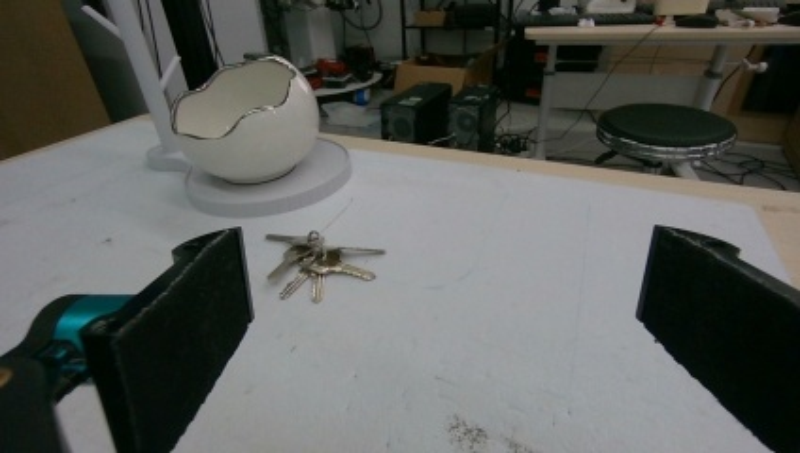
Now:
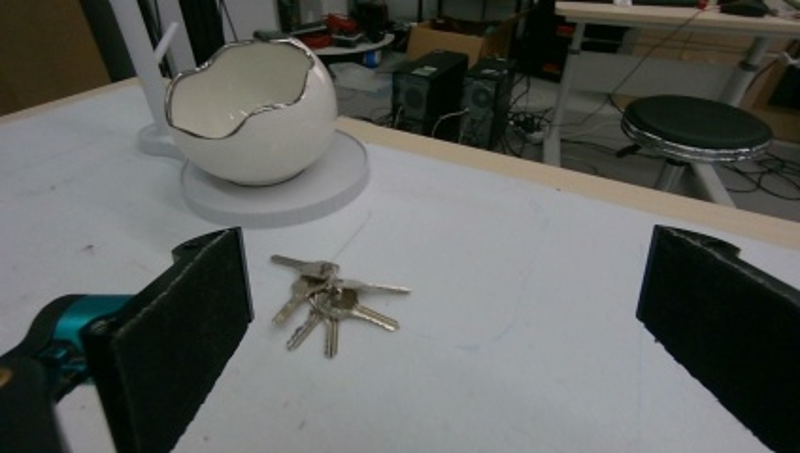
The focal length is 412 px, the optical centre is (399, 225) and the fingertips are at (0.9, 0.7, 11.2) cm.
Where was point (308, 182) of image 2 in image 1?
[297, 177]
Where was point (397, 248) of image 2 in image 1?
[375, 222]
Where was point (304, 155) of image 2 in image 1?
[292, 153]
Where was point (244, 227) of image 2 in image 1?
[243, 223]
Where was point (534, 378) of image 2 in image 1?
[490, 305]
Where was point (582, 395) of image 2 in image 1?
[530, 314]
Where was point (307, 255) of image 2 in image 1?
[297, 231]
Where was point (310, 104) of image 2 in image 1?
[295, 109]
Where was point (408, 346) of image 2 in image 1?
[383, 289]
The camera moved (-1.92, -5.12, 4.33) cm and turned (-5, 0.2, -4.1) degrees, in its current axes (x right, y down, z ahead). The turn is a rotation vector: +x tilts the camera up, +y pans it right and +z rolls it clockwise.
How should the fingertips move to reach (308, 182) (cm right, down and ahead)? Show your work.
Same point in image 1: (297, 177)
Lens distortion: small
Corrected for the turn = (297, 177) rotated by (5, -0.2, 4.1) degrees = (299, 133)
Shift in y = 133 − 182 = -49 px
Pixels from centre = 133 − 225 = -92 px
Depth = (focal length × move down − pixels from centre × move ahead) / shift = (412 × (-5.12) − (-92) × 4.33) / (-49) = (-2109.44 − (-398.36)) / (-49) = -1711.08 / (-49) = 34.9 cm
Right of the camera = (x − centre x) × depth / focal length = (308 − 399) × 34.9 / 412 = -7.7 cm
Down from the camera = (y − centre y) × depth / focal length = (182 − 225) × 34.9 / 412 = -3.6 cm
Offset = (right, down, depth) − fingertips = (-7.7, -3.6, 34.9) − (0.9, 0.7, 11.2) = (-8.6, -4.3, 23.7) cm
Between the fingers? no
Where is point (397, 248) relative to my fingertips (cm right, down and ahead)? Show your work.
Same point in image 1: (375, 222)
Lens distortion: small
Corrected for the turn = (375, 222) rotated by (5, -0.2, 4.1) degrees = (375, 184)
Shift in y = 184 − 248 = -64 px
Pixels from centre = 184 − 225 = -41 px
Depth = (focal length × move down − pixels from centre × move ahead) / shift = (412 × (-5.12) − (-41) × 4.33) / (-64) = (-2109.44 − (-177.53)) / (-64) = -1931.91 / (-64) = 30.2 cm
Right of the camera = (x − centre x) × depth / focal length = (397 − 399) × 30.2 / 412 = -0.1 cm
Down from the camera = (y − centre y) × depth / focal length = (248 − 225) × 30.2 / 412 = 1.7 cm
Offset = (right, down, depth) − fingertips = (-0.1, 1.7, 30.2) − (0.9, 0.7, 11.2) = (-1.0, 1.0, 19.0) cm
Between the fingers? no
